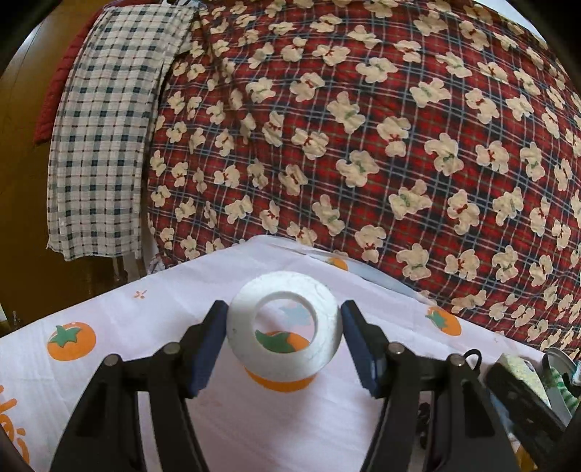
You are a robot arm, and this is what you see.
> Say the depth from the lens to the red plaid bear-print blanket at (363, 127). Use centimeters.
The depth is 33.4 centimeters.
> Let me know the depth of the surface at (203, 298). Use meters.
The camera is 0.267 meters from the surface at (203, 298).
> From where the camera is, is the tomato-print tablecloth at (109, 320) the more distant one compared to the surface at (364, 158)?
No
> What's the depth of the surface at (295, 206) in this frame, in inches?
I'd say 18.8 inches.
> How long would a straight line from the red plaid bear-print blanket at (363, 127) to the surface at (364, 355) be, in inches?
14.9 inches
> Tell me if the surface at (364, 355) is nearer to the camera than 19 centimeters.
Yes
